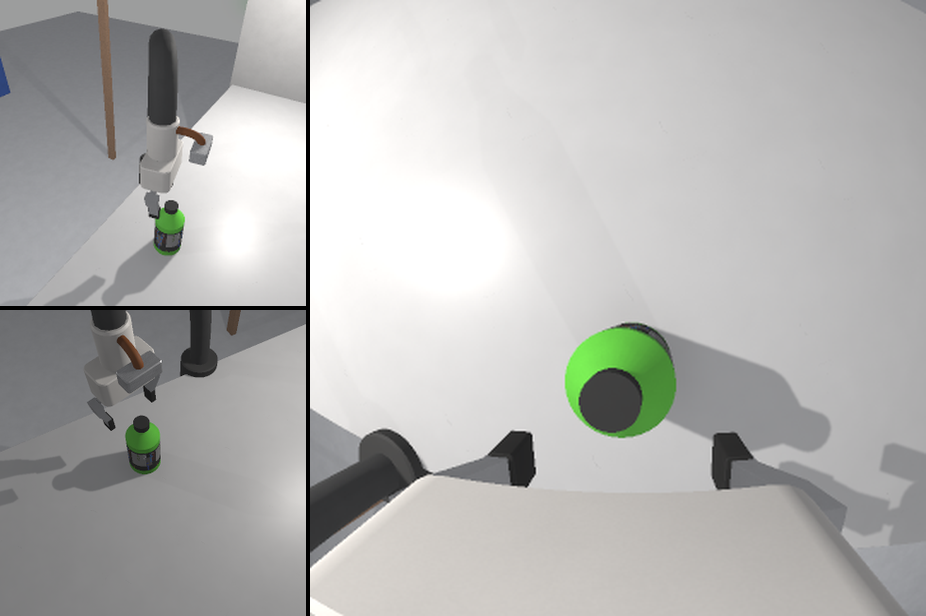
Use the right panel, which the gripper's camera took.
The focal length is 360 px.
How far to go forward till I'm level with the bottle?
around 16 mm
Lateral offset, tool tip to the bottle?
4 mm left
